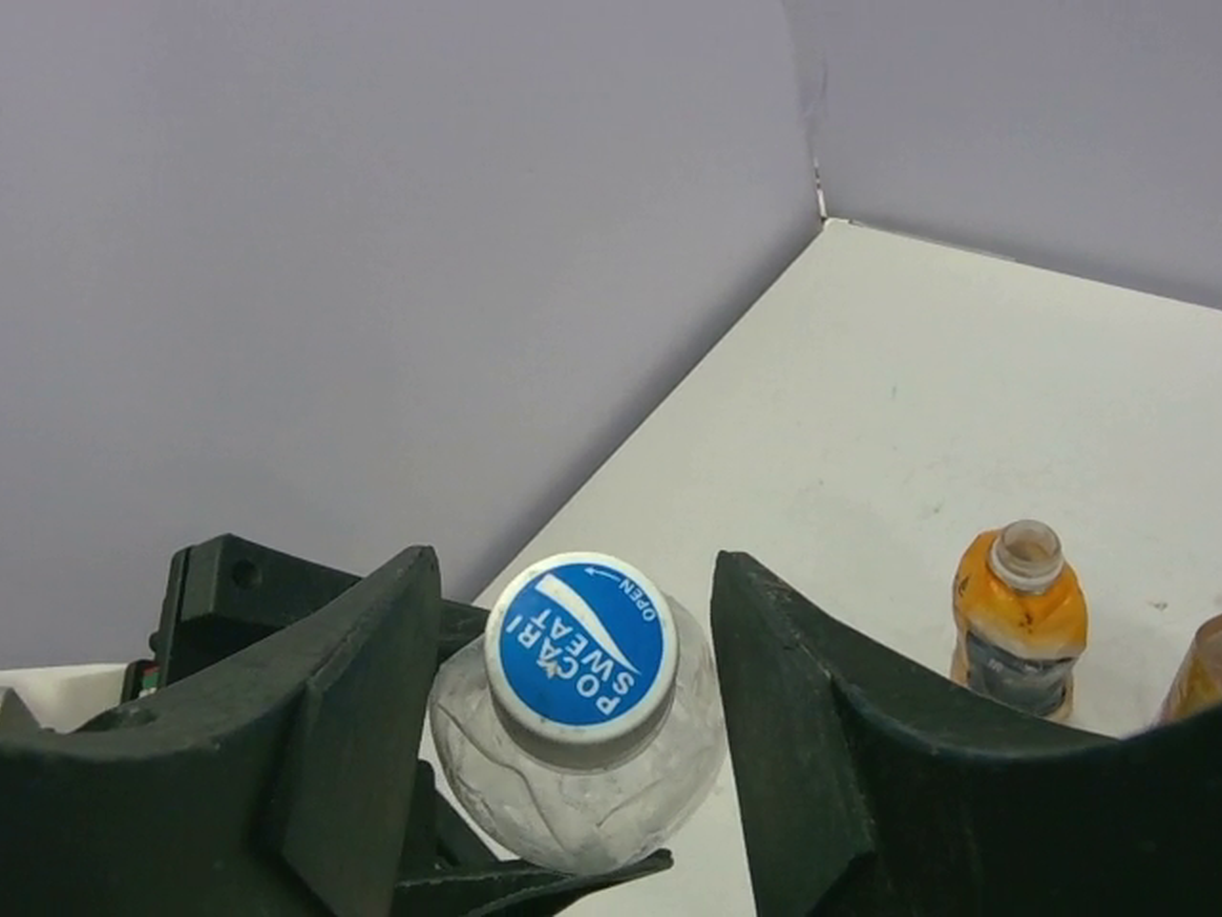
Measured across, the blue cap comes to 1.1 inches.
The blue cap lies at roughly 4.8 inches from the camera.
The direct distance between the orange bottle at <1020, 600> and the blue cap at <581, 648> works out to 13.7 inches.
